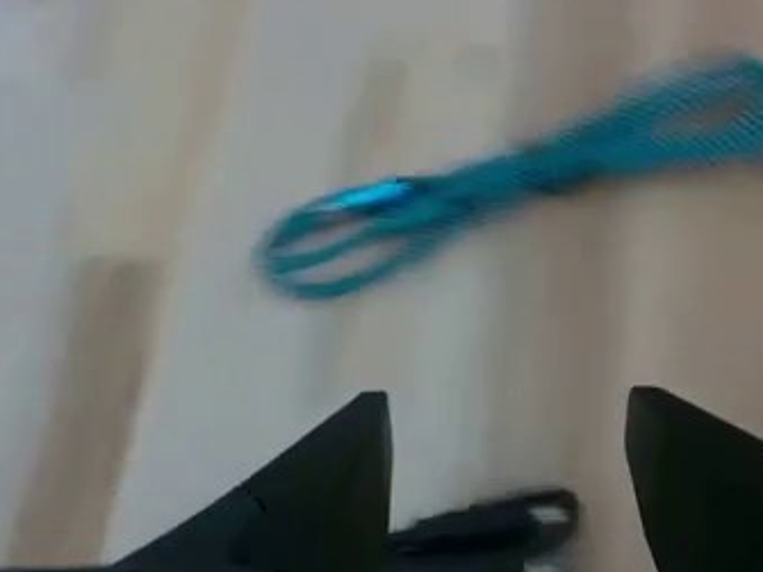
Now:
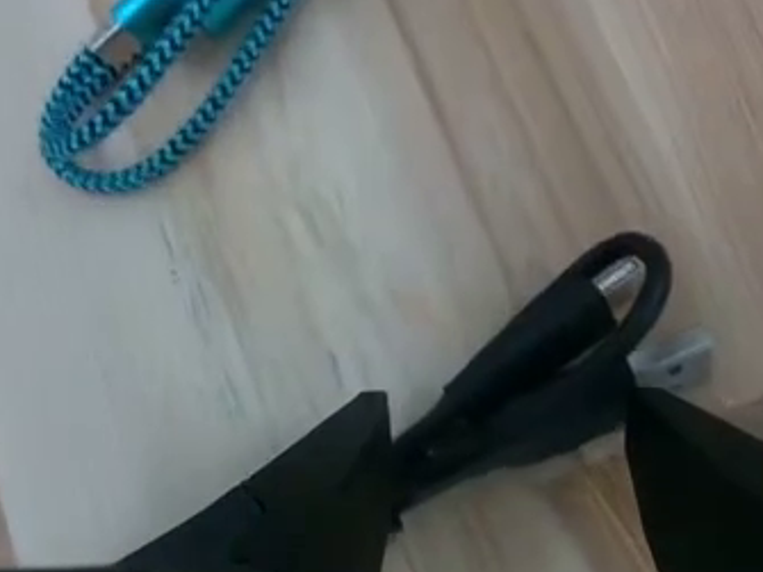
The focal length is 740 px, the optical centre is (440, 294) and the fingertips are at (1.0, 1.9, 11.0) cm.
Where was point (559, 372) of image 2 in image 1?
[485, 550]
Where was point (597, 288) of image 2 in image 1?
[532, 517]
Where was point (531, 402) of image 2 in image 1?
[458, 562]
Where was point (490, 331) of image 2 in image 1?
[464, 497]
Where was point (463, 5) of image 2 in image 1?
[564, 280]
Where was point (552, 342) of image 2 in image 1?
[481, 537]
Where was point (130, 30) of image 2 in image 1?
[349, 211]
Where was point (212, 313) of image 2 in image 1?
[316, 398]
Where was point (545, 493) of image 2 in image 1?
out of view
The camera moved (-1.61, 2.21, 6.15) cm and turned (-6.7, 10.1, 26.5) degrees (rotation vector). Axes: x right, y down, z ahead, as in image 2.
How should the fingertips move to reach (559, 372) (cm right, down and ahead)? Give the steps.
In image 1: (485, 550)
Lens distortion: small
With the camera's turn undone = (485, 550) rotated by (6.7, -10.1, -26.5) degrees = (446, 442)
Disparity in x = 446 - 559 = -113 px
Pixels from centre = 446 - 440 = 6 px
Depth = (focal length * move right - pixels from centre * move ahead) / disparity = (740 * (-1.61) - 6 * 6.15) / (-113) = (-1191.4 - 36.9) / (-113) = -1228.3 / (-113) = 10.9 cm
Right of the camera = (x - centre x) * depth / focal length = (559 - 440) * 10.9 / 740 = 1.8 cm
Down from the camera = (y - centre y) * depth / focal length = (372 - 294) * 10.9 / 740 = 1.1 cm
From the fingertips = (right, down, depth) - fingertips = (1.8, 1.1, 10.9) - (1.0, 1.9, 11.0) = (0.8, -0.8, -0.1) cm
If I closed now, would that point be between the fingertips? yes
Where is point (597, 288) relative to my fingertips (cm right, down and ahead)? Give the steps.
In image 1: (532, 517)
Lens distortion: small
With the camera's turn undone = (532, 517) rotated by (6.7, -10.1, -26.5) degrees = (472, 393)
Disparity in x = 472 - 597 = -125 px
Pixels from centre = 472 - 440 = 32 px
Depth = (focal length * move right - pixels from centre * move ahead) / disparity = (740 * (-1.61) - 32 * 6.15) / (-125) = (-1191.4 - 196.8) / (-125) = -1388.2 / (-125) = 11.1 cm
Right of the camera = (x - centre x) * depth / focal length = (597 - 440) * 11.1 / 740 = 2.4 cm
Down from the camera = (y - centre y) * depth / focal length = (288 - 294) * 11.1 / 740 = -0.1 cm
From the fingertips = (right, down, depth) - fingertips = (2.4, -0.1, 11.1) - (1.0, 1.9, 11.0) = (1.4, -2.0, 0.1) cm
If I closed now, would that point be between the fingertips? no
